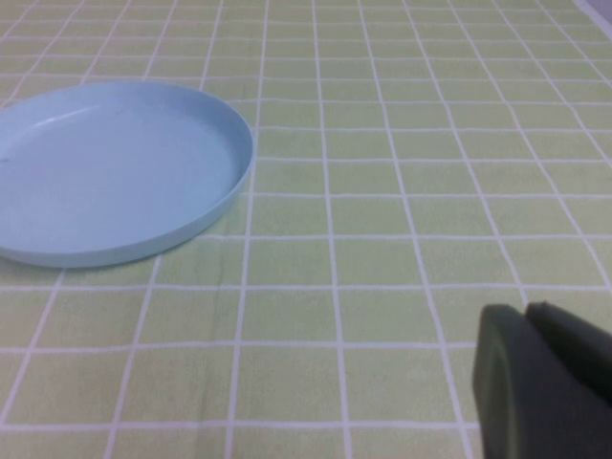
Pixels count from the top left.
Need depth of the blue plate at pixel 115,172 from the camera. A rough figure will do. 40 cm
Depth of point 82,121 from the viewer? A rough figure will do. 45 cm
How far is point 414,66 beyond point 335,309 as seen from the camera? A rough figure will do. 22 cm
In this picture, how far from the camera is point 586,96? A rough figure will do. 50 cm
